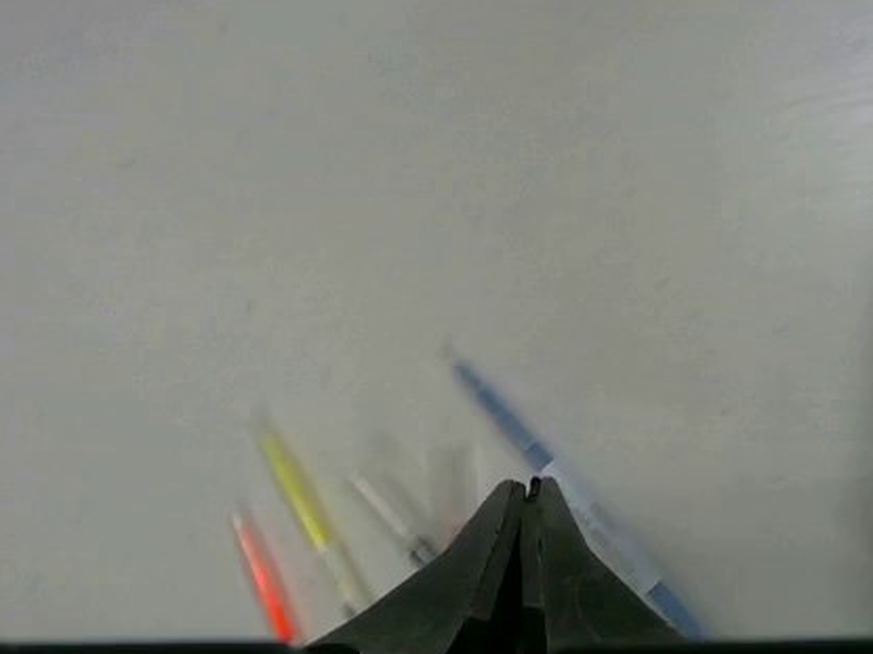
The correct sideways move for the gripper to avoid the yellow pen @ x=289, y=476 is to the right.
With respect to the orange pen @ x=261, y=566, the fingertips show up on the right side of the frame.
